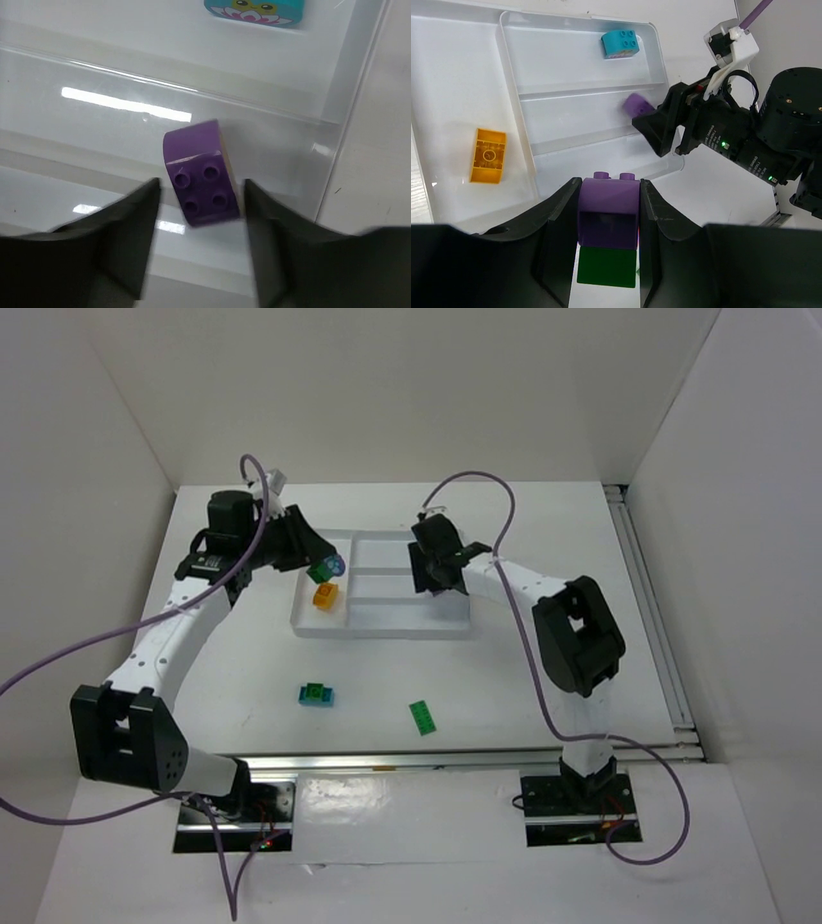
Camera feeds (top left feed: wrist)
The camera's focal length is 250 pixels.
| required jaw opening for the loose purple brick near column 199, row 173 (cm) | 3.1 |
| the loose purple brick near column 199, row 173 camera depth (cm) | 13.2 |
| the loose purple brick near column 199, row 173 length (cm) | 5.6 |
